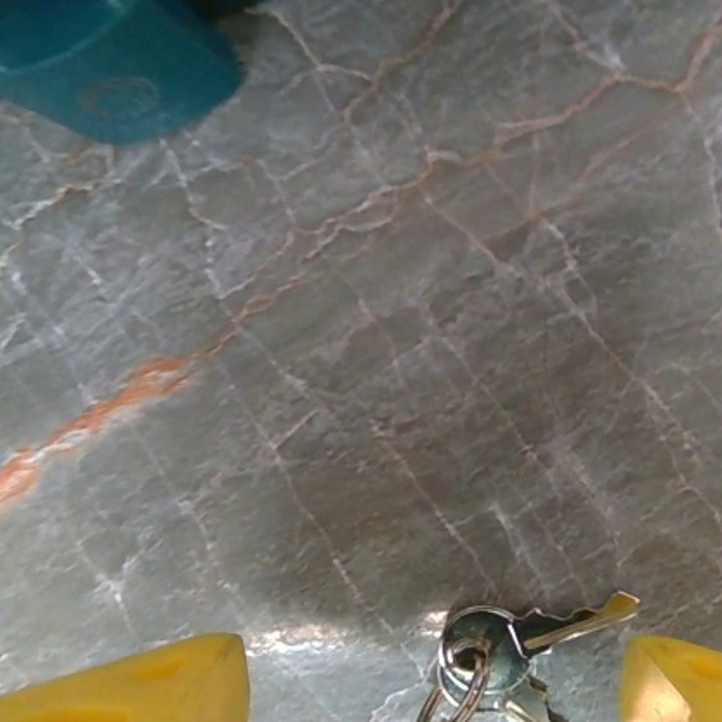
- Suppose the image is rotated so its left edge becomes the top edge. Would the key at [538, 632] be below or above the padlock?
- Below.
- Which way in the image should the padlock be dragged so it ends up nearer the key at [538, 632], left or right?
- Right.
